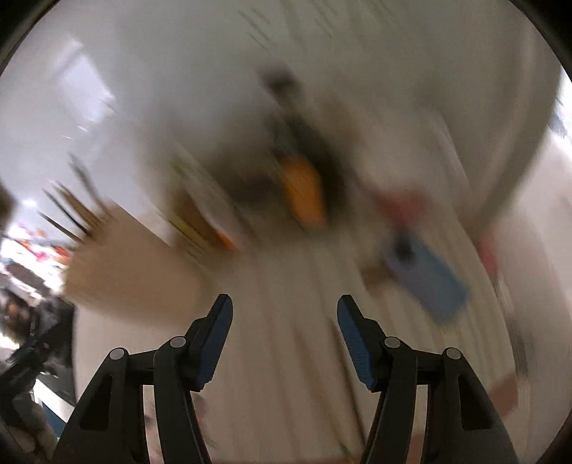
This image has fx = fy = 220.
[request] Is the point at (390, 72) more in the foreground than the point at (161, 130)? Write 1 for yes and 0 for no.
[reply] 1
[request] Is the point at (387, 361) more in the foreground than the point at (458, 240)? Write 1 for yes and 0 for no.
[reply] 1
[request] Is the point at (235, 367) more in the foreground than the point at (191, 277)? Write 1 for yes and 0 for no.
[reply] 1
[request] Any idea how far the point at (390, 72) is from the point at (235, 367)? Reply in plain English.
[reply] My estimate is 17.8 inches.
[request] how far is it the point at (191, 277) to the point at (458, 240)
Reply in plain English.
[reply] Looks like 16.8 inches.
